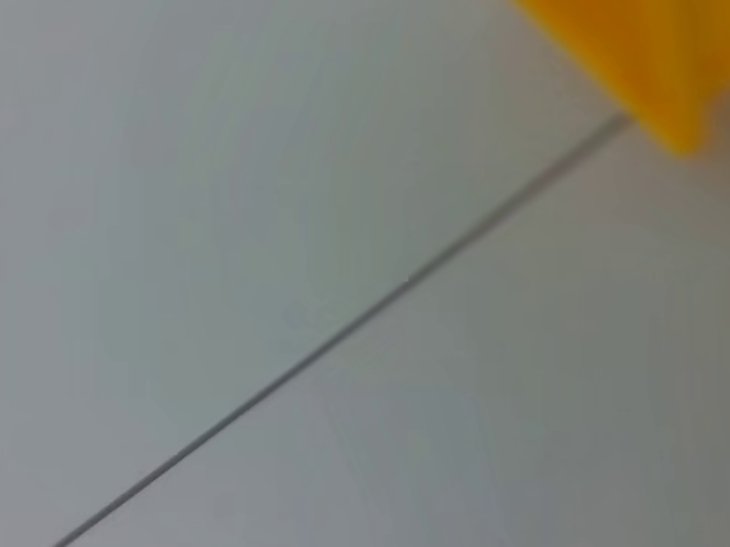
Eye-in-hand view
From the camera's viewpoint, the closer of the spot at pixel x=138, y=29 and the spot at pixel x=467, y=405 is the spot at pixel x=467, y=405.
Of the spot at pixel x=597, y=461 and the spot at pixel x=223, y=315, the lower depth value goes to the spot at pixel x=597, y=461.
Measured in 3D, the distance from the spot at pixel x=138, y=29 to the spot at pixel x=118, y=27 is 0.013 m.
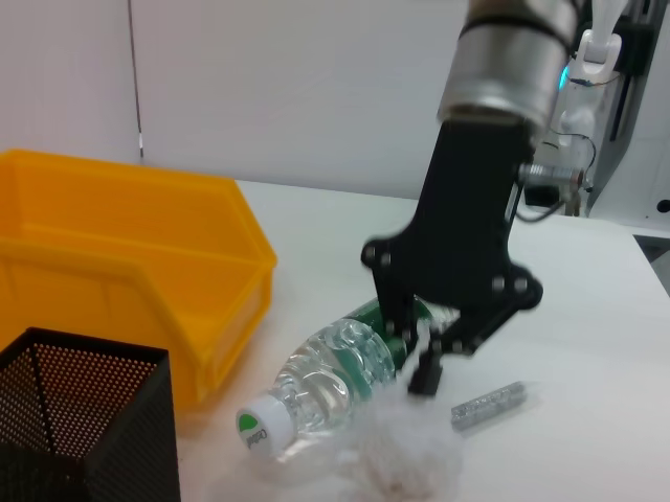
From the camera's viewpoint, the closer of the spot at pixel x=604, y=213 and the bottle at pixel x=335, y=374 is the bottle at pixel x=335, y=374.
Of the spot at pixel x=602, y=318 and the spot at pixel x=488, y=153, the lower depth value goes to the spot at pixel x=488, y=153.
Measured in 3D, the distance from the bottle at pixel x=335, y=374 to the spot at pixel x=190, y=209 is 0.176 m.
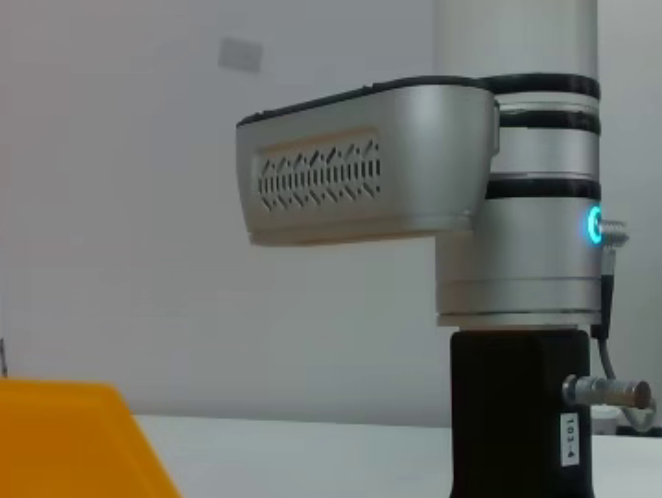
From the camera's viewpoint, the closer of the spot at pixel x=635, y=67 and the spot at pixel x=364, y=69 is the spot at pixel x=364, y=69.
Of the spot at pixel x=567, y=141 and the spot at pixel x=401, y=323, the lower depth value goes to the spot at pixel x=567, y=141.
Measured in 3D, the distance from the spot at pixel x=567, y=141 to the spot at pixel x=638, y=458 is 0.416 m.
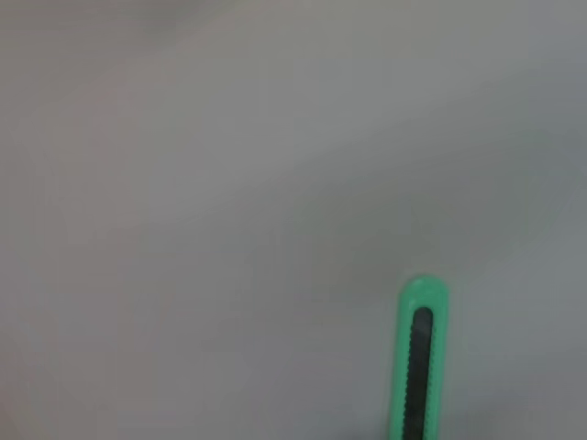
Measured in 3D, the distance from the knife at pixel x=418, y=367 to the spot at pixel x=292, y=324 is 0.044 m.
